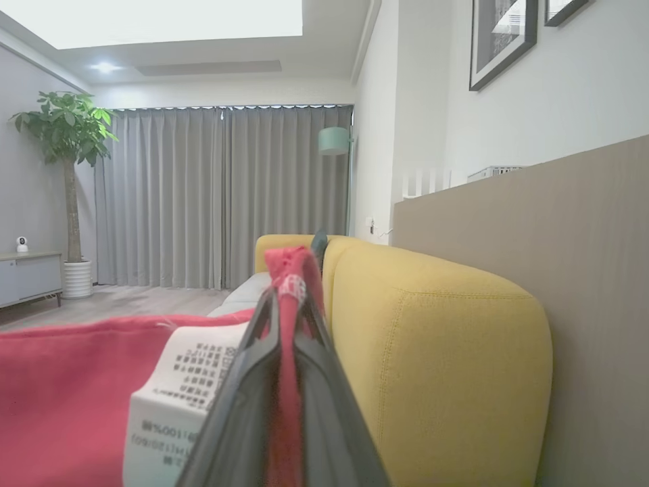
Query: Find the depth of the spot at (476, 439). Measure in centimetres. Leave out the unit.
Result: 56.5
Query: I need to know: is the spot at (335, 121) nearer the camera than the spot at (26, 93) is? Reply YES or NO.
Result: NO.
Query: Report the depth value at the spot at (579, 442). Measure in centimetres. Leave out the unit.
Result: 54.2
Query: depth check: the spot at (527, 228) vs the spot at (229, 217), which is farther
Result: spot at (229, 217)
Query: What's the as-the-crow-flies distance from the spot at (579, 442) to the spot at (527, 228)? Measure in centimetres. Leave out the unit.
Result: 39.4
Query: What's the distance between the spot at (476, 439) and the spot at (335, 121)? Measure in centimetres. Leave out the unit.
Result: 377.3
